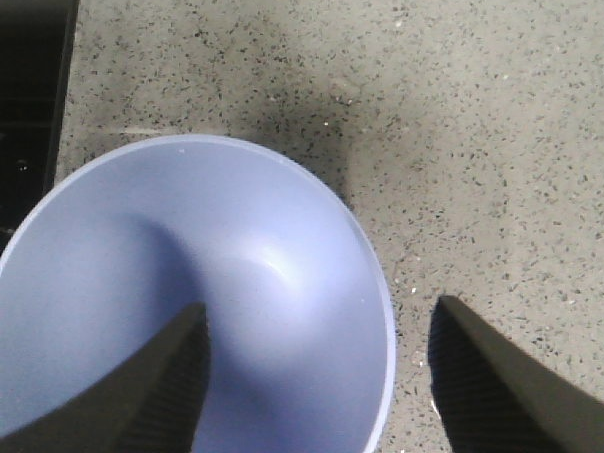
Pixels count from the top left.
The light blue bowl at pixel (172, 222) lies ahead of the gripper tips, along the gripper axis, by 114 millimeters.
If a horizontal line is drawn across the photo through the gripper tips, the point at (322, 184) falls above it.
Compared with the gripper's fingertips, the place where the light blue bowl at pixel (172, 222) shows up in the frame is higher.
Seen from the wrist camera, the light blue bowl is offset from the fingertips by 70 millimeters left.
